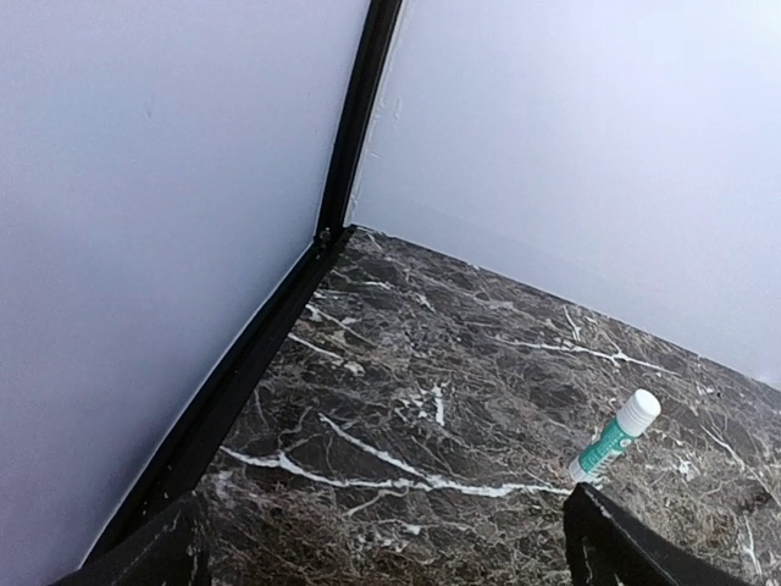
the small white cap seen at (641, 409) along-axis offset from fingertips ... 12.0 centimeters.
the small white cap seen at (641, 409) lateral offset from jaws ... Right by 16.8 centimeters.
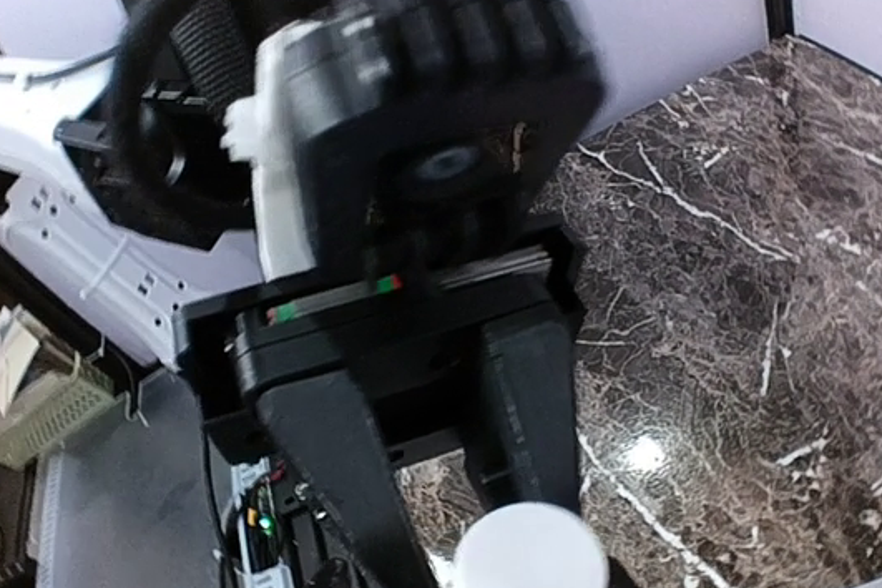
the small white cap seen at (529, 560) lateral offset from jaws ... Right by 0.9 centimeters.
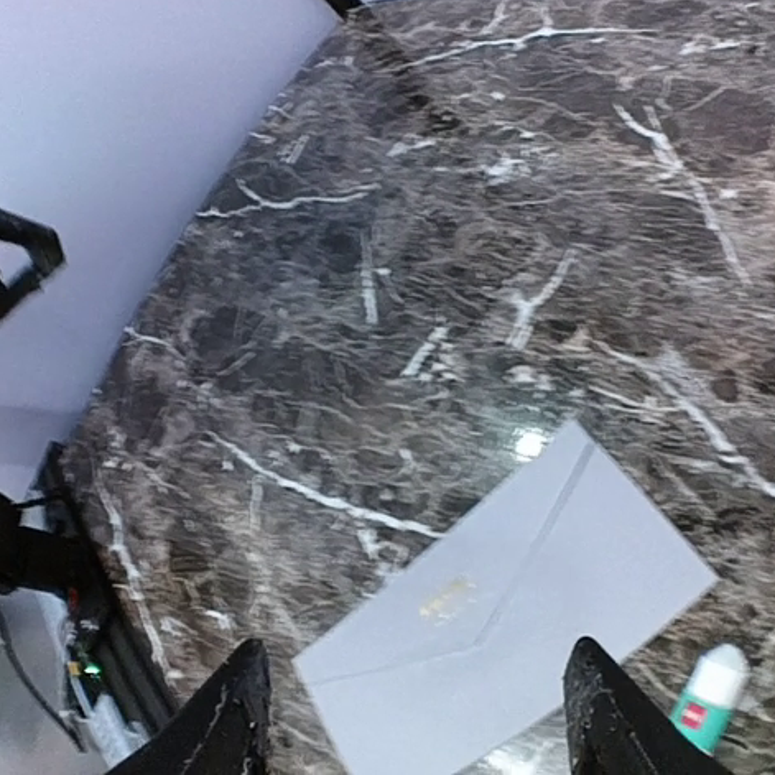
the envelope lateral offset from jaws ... Right by 1.6 centimeters.
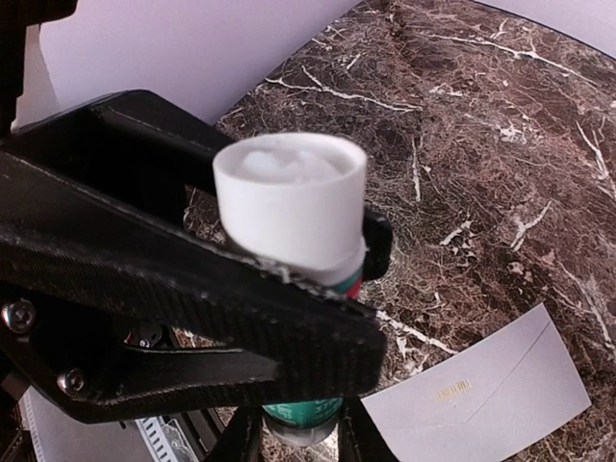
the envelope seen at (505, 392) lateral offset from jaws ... Right by 17.6 centimeters.
